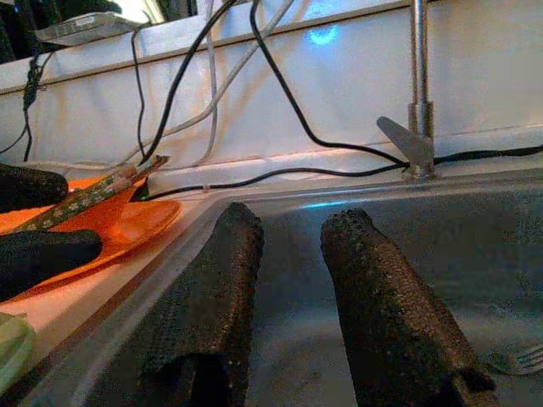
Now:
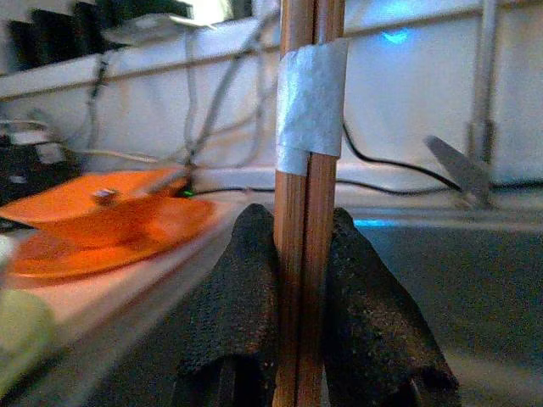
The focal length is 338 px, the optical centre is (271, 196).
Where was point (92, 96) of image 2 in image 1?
[28, 102]
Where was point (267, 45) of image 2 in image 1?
[217, 42]
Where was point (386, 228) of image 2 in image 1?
[351, 206]
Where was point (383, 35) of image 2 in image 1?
[326, 28]
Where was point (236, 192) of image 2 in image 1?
[195, 191]
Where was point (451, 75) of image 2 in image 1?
[390, 63]
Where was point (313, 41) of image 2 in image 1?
moved
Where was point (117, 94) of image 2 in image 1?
[55, 99]
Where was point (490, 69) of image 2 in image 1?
[424, 55]
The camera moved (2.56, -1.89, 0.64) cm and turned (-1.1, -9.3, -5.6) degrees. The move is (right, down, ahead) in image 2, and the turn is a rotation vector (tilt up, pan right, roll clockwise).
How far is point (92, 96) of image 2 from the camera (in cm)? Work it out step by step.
Match in image 1: (28, 102)
Lens distortion: small
With the camera's turn undone = (28, 102) rotated by (1.1, 9.3, 5.6) degrees = (111, 85)
Disparity in x = 111 - 92 = 19 px
Pixels from centre = 111 - 271 = -160 px
Depth = (focal length * move right - pixels from centre * move ahead) / disparity = (338 * 2.56 - (-160) * 0.64) / 19 = (865.28 - (-102.4)) / 19 = 967.68 / 19 = 50.9 cm
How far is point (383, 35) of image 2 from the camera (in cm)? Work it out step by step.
Match in image 1: (326, 28)
Lens distortion: small
With the camera's turn undone = (326, 28) rotated by (1.1, 9.3, 5.6) degrees = (403, 21)
Disparity in x = 403 - 383 = 20 px
Pixels from centre = 403 - 271 = 132 px
Depth = (focal length * move right - pixels from centre * move ahead) / disparity = (338 * 2.56 - 132 * 0.64) / 20 = (865.28 - 84.48) / 20 = 780.8 / 20 = 39.0 cm
